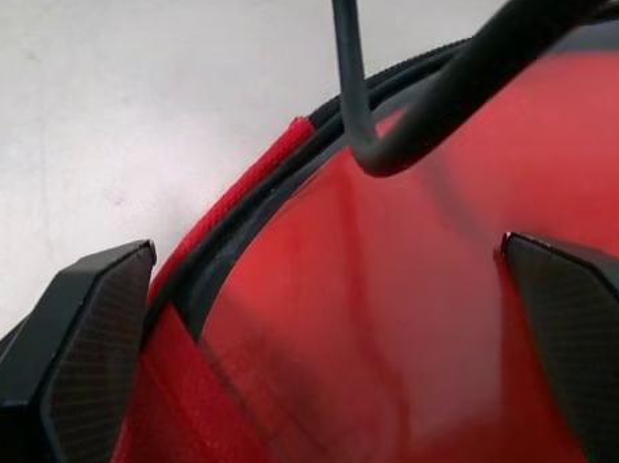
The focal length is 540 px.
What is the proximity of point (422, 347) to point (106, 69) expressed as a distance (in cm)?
11.1

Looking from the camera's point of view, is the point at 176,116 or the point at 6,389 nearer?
the point at 6,389

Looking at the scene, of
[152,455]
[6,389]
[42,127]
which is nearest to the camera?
[6,389]

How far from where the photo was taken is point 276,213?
107mm

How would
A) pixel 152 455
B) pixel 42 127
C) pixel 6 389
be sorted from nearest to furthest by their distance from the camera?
pixel 6 389 → pixel 152 455 → pixel 42 127

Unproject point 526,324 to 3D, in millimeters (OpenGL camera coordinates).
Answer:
(39, -17, -101)

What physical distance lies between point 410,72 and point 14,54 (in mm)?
112

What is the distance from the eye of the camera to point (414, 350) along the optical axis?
99 mm

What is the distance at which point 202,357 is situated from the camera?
3.72 inches

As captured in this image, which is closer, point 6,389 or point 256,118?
point 6,389

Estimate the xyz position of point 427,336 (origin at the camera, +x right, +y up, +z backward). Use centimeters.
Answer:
(2.1, -1.9, -10.0)

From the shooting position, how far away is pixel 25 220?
4.80 inches

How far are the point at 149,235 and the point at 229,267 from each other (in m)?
0.029

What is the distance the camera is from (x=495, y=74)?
5.7 cm

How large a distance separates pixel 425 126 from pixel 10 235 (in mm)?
101

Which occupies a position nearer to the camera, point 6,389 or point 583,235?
point 6,389

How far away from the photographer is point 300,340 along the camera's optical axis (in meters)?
0.098

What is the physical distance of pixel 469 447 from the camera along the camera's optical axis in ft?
0.301

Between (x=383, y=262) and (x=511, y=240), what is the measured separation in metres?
0.024

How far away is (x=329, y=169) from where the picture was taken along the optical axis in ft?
0.363

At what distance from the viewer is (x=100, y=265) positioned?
0.079m

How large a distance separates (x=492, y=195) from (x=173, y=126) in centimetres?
7.8

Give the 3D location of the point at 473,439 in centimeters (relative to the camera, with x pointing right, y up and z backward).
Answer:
(2.7, -3.5, -9.2)
